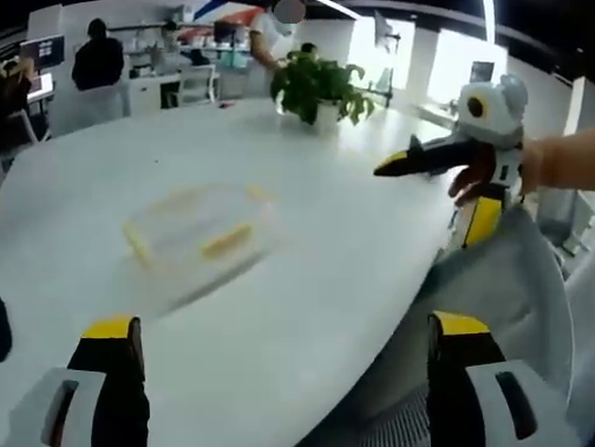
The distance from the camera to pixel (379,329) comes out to 27 centimetres.
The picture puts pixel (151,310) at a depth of 24 centimetres.
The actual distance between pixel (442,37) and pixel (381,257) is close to 562 centimetres.
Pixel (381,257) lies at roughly 37 centimetres from the camera.
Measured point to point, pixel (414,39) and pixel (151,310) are 594 centimetres apart.
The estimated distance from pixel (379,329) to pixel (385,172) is 18 centimetres.
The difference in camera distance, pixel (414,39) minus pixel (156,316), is 356 centimetres.
